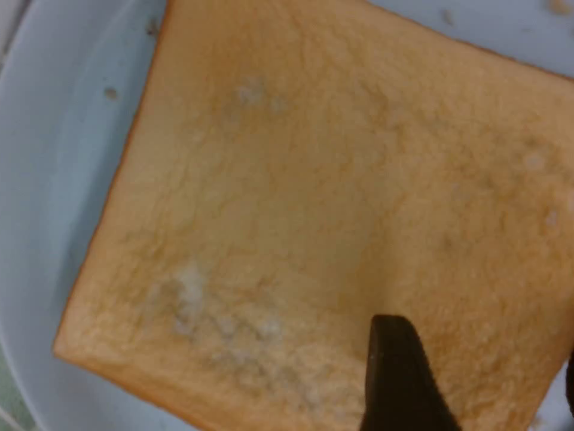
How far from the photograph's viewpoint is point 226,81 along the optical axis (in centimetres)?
12.6

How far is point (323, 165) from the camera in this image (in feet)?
0.405

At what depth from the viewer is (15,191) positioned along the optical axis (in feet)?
0.490

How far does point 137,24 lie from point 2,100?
40 millimetres

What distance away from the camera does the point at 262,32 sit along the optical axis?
4.84 inches

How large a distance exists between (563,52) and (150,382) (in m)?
0.123

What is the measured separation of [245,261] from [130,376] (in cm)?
4.3

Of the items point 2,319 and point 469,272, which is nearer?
point 469,272

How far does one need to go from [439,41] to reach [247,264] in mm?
65

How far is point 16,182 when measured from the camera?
0.149 meters

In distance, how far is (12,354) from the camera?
150 mm

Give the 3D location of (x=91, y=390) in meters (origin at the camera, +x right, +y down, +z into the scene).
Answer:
(-0.057, 0.051, 0.157)

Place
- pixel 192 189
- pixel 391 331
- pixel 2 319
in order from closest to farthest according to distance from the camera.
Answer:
pixel 391 331 → pixel 192 189 → pixel 2 319

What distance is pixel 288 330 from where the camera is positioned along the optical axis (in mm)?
128

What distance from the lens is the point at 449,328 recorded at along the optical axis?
0.120m

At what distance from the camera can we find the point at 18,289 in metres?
0.153

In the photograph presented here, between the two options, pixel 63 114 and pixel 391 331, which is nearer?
pixel 391 331

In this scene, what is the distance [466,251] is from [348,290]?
0.090ft

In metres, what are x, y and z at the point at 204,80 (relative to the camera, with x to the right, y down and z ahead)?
(-0.019, -0.032, 0.127)

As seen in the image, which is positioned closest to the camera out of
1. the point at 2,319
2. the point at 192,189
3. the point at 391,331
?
the point at 391,331

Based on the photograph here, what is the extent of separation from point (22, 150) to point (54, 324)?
5.0cm

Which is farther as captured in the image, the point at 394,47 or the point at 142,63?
the point at 142,63

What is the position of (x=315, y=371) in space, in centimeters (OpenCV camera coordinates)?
(0.7, 3.7, 12.7)
